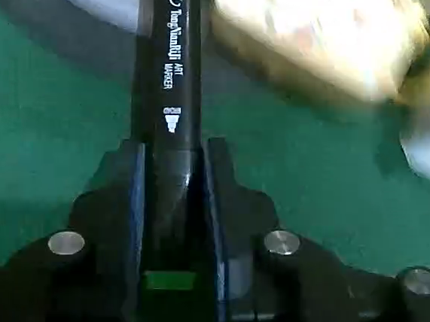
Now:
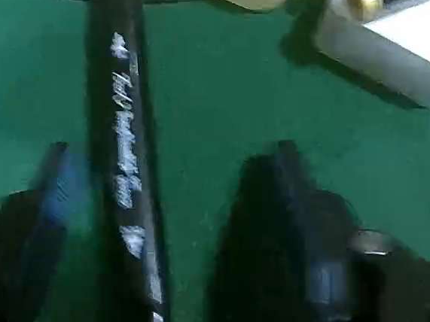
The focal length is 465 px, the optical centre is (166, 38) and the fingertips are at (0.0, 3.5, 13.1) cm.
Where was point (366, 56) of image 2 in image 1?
out of view
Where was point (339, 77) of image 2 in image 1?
[423, 184]
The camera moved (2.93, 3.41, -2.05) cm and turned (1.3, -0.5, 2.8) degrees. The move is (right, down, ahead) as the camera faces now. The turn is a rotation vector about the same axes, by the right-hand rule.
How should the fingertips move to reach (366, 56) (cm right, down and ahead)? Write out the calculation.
Same point in image 1: out of view, so can't triangulate
Estimated depth: about 13.7 cm
Right of the camera: about 6.3 cm
Down from the camera: about 0.6 cm
From the fingertips = (right, down, depth) - fingertips = (6.3, 0.6, 13.7) - (0.0, 3.5, 13.1) = (6.3, -2.9, 0.6) cm
Would the fingertips close on that exact spot? no
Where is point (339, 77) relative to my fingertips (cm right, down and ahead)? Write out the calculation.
Same point in image 1: (423, 184)
Lens distortion: too large to triangulate
Estimated depth: about 14.5 cm
Right of the camera: about 5.7 cm
Down from the camera: about 1.3 cm
From the fingertips = (right, down, depth) - fingertips = (5.7, 1.3, 14.5) - (0.0, 3.5, 13.1) = (5.7, -2.2, 1.4) cm
Would the fingertips close on that exact spot? no
